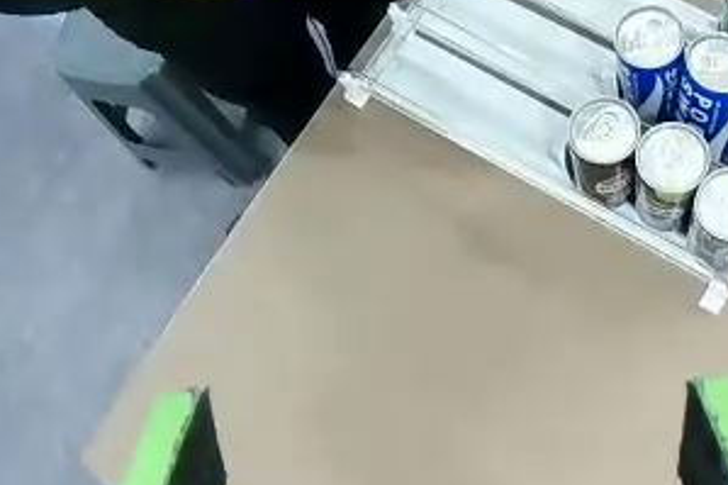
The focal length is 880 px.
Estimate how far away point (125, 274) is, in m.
1.736
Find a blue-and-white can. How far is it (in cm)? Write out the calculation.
Location: (651, 35)
Opposite edges: (617, 64), (678, 64)
Span in pixels = 678 - 617 = 61 px
Actual span ≈ 4.3 cm
Depth = focal length * actual span / span in pixels = 880 * 4.3 / 61 = 62.0 cm
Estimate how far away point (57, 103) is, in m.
1.925
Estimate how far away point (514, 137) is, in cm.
74.5
